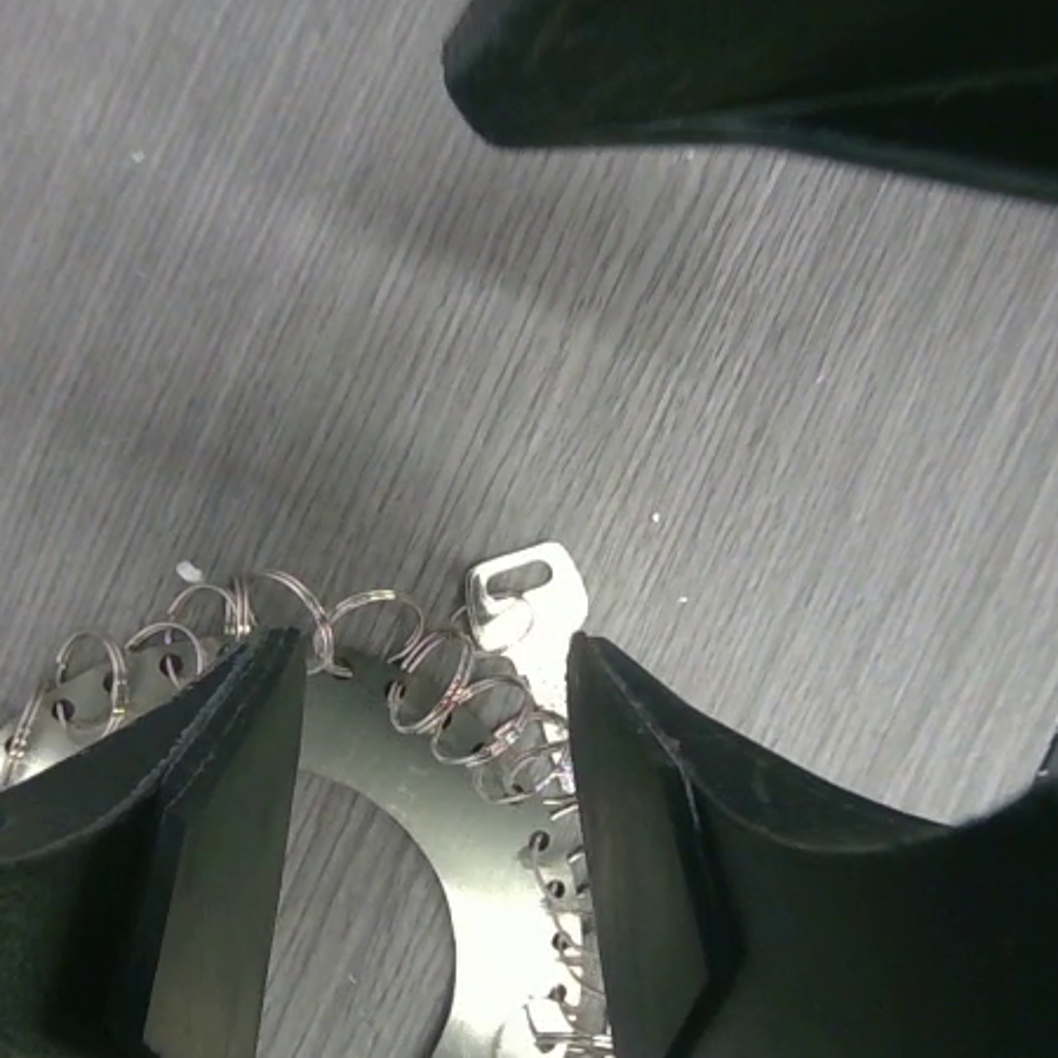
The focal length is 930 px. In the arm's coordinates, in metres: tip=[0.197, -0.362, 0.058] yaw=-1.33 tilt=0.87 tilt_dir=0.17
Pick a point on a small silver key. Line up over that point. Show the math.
Small silver key: at (523, 598)
Going straight down, the gripper lands at: (416, 622)
Gap right in the picture: about 0.022 m
Gap up in the picture: about 0.005 m
Picture right, in the arm's axes = (cos(yaw), sin(yaw)) = (cos(-1.33), sin(-1.33)) = (0.238, -0.971)
Picture up, in the arm's axes = (-sin(yaw), cos(yaw)) = (0.971, 0.238)
Move = gap right * picture right + gap up * picture up = 0.022 * (0.238, -0.971) + 0.005 * (0.971, 0.238) = (0.010, -0.020) m
Goal = tip + move = (0.197, -0.362) + (0.010, -0.020) = (0.207, -0.382) m
Distance to move = sqrt(0.010^2 + (-0.020)^2) = 0.022 m
Lined up before the move (within 0.02 m)? 0.022 >= 0.02, so no
